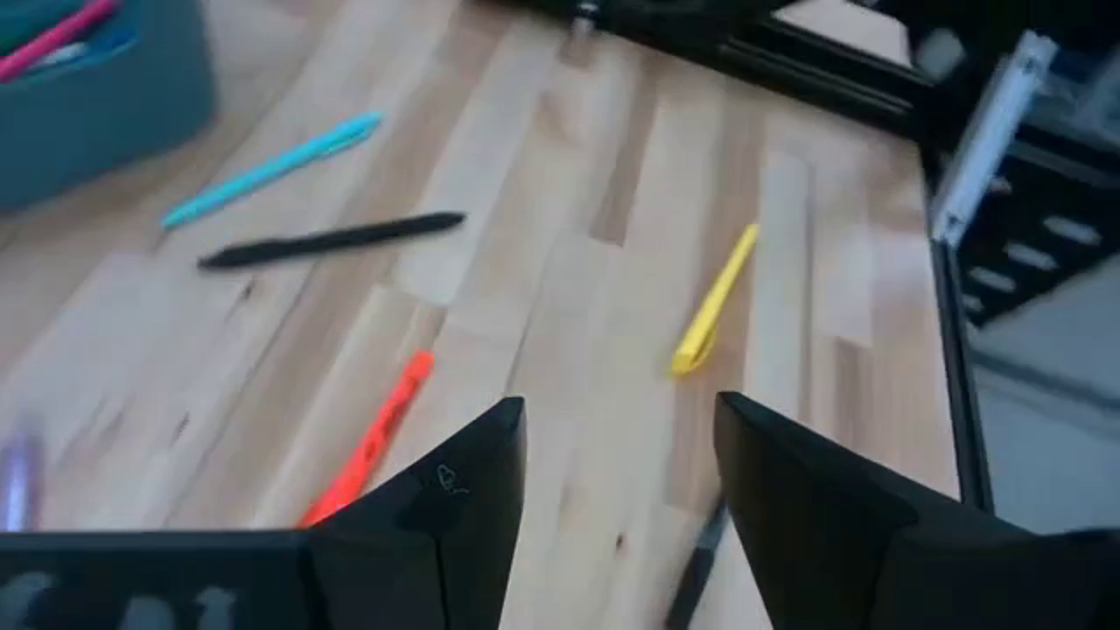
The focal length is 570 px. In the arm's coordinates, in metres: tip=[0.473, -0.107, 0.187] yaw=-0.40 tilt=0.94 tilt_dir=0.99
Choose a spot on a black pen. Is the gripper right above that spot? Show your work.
Black pen: pixel (258, 252)
Going straight down, the gripper lands at: (492, 572)
Gap right in the image ≈ -0.142 m
Gap up in the image ≈ 0.153 m
Image right, in the arm's axes = (cos(yaw), sin(yaw)) = (cos(-0.40), sin(-0.40)) = (0.921, -0.389)
Image up, in the arm's axes = (-sin(yaw), cos(yaw)) = (0.389, 0.921)
Move = gap right × image right + gap up × image up = -0.142 × (0.921, -0.389) + 0.153 × (0.389, 0.921) = (-0.071, 0.196) m
New position = tip + move = (0.473, -0.107) + (-0.071, 0.196) = (0.402, 0.089) m
Distance to move = √((-0.071)² + 0.196²) = 0.208 m
Lined up (within 0.02 m)? 0.208 ≥ 0.02, so no
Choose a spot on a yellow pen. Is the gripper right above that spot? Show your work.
Yellow pen: pixel (697, 342)
Going straight down, the gripper lands at: (492, 572)
Gap right in the image ≈ 0.108 m
Gap up in the image ≈ 0.126 m
Image right, in the arm's axes = (cos(yaw), sin(yaw)) = (cos(-0.40), sin(-0.40)) = (0.921, -0.389)
Image up, in the arm's axes = (-sin(yaw), cos(yaw)) = (0.389, 0.921)
Move = gap right × image right + gap up × image up = 0.108 × (0.921, -0.389) + 0.126 × (0.389, 0.921) = (0.148, 0.074) m
New position = tip + move = (0.473, -0.107) + (0.148, 0.074) = (0.621, -0.033) m
Distance to move = √(0.148² + 0.074²) = 0.165 m
Lined up (within 0.02 m)? 0.165 ≥ 0.02, so no
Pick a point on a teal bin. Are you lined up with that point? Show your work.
Teal bin: pixel (98, 111)
Going straight down, the gripper lands at: (492, 572)
Gap right in the image ≈ -0.216 m
Gap up in the image ≈ 0.191 m
Image right, in the arm's axes = (cos(yaw), sin(yaw)) = (cos(-0.40), sin(-0.40)) = (0.921, -0.389)
Image up, in the arm's axes = (-sin(yaw), cos(yaw)) = (0.389, 0.921)
Move = gap right × image right + gap up × image up = -0.216 × (0.921, -0.389) + 0.191 × (0.389, 0.921) = (-0.125, 0.260) m
New position = tip + move = (0.473, -0.107) + (-0.125, 0.260) = (0.348, 0.153) m
Distance to move = √((-0.125)² + 0.260²) = 0.288 m
Lined up (within 0.02 m)? 0.288 ≥ 0.02, so no
